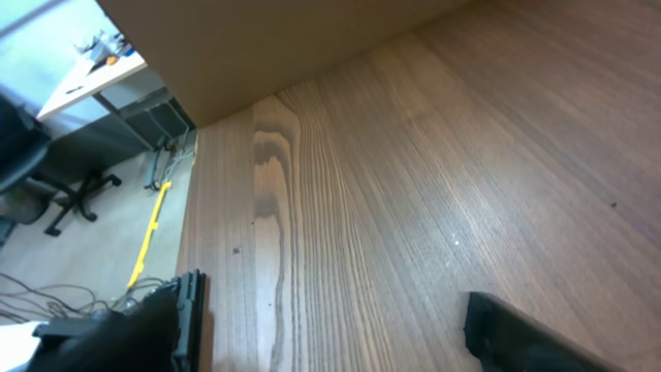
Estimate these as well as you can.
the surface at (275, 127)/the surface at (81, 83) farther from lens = the surface at (81, 83)
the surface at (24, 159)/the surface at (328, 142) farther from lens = the surface at (24, 159)
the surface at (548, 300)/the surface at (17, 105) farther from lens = the surface at (17, 105)
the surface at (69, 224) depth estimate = 2.47 m
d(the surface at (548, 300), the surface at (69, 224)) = 3.03 m
